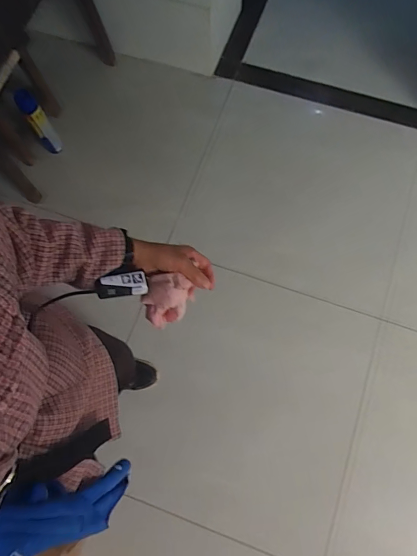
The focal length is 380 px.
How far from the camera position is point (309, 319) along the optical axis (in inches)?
53.70

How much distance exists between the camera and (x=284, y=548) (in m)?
1.151

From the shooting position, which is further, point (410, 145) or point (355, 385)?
point (410, 145)

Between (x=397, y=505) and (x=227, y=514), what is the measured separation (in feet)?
1.686

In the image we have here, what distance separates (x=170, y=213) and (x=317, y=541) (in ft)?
4.595

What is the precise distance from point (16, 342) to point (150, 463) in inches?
46.49

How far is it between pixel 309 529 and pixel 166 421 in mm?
555

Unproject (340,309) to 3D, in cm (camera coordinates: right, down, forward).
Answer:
(47.2, 11.1, 136.0)

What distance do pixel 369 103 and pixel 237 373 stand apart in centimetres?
121.6

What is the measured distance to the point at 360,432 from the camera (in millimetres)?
1248

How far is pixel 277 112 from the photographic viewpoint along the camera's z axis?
1644 mm

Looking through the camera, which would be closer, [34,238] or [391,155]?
[34,238]

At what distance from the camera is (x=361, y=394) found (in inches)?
50.62

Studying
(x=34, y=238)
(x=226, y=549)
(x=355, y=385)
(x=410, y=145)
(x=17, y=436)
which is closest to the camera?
(x=17, y=436)

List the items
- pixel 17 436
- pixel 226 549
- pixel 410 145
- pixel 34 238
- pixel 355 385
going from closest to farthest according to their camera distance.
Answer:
pixel 17 436, pixel 34 238, pixel 226 549, pixel 355 385, pixel 410 145

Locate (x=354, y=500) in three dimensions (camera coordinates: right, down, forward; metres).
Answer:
(0.451, 0.686, 1.168)

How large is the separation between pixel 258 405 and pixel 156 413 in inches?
14.21

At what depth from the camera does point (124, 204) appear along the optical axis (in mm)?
1850

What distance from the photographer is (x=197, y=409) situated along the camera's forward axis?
1347mm

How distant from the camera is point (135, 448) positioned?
50.26 inches

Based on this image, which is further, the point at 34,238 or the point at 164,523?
the point at 164,523

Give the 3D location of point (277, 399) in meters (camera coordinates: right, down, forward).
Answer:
(0.244, 0.432, 1.340)

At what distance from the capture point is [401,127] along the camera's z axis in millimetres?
1544
